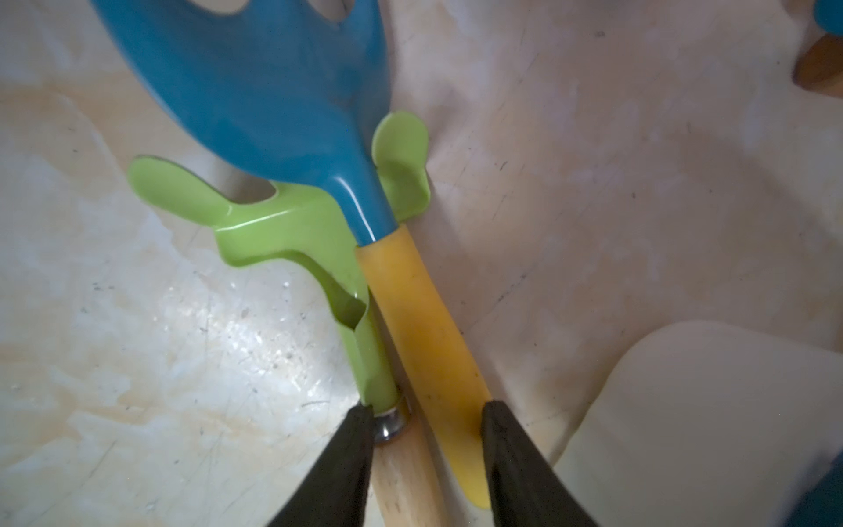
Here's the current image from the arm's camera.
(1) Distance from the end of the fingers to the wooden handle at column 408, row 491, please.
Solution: about 0.025 m
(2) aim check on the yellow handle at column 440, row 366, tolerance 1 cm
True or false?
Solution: false
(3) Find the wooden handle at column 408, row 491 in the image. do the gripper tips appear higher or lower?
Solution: higher
